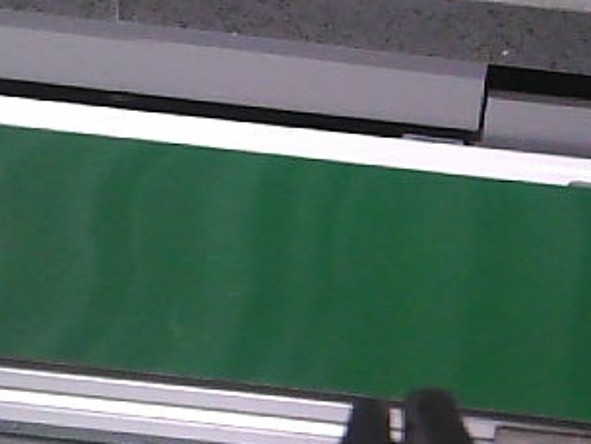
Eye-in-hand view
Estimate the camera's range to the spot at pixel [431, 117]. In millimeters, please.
593 millimeters

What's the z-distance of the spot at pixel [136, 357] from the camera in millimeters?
291 millimeters

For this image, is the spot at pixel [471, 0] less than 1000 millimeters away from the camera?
Yep

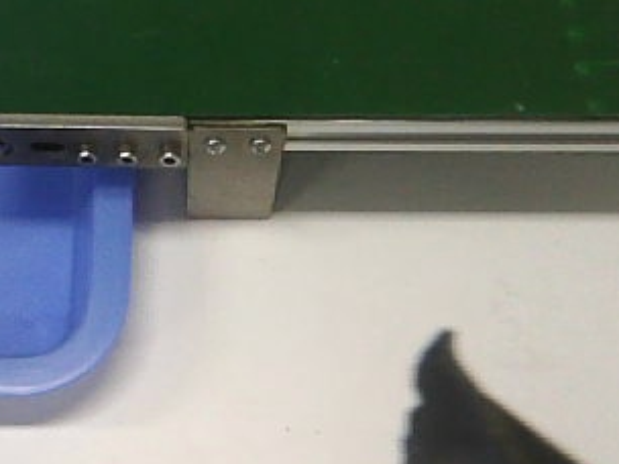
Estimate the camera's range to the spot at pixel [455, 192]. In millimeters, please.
407 millimeters

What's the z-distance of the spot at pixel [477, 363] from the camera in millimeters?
377 millimeters

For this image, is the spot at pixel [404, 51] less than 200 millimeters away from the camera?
Nope

